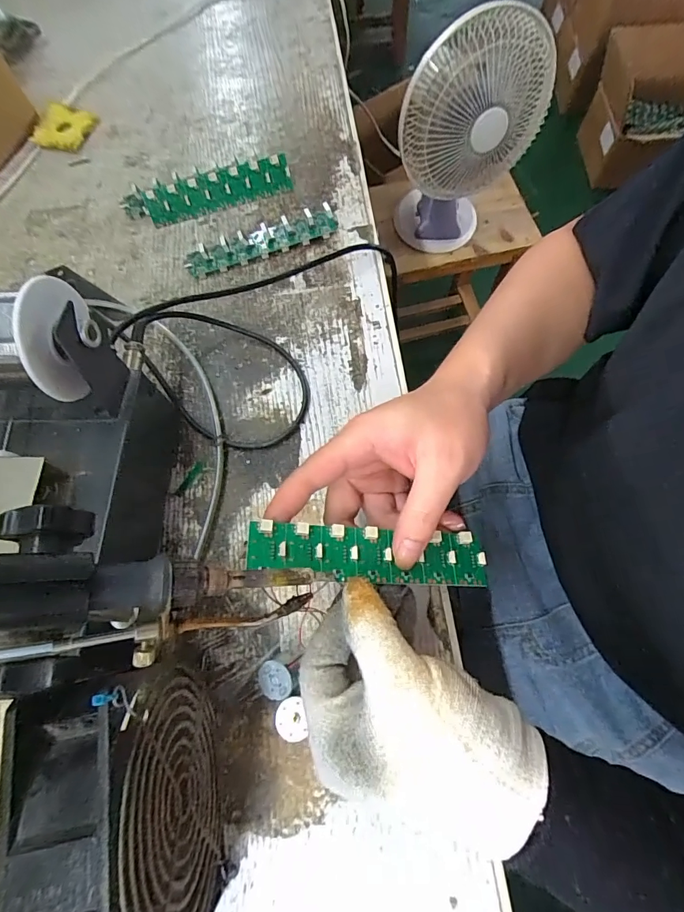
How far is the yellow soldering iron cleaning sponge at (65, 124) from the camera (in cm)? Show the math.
Edges: (39, 119), (88, 138)
Actual size ≈ 5.6 cm
Size in pixels = √((88 - 39)² + (138 - 119)²) = 53 px
Focal length ≈ 430 px
Depth = focal length × actual size / size in pixels = 430 × 5.6 / 53 = 45.4 cm
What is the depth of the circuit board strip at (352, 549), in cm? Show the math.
Edges: (246, 547), (485, 561)
Actual size ≈ 13.4 cm
Size in pixels = √((485 - 246)² + (561 - 547)²) = 239 px
Depth = focal length × actual size / size in pixels = 430 × 13.4 / 239 = 24.1 cm
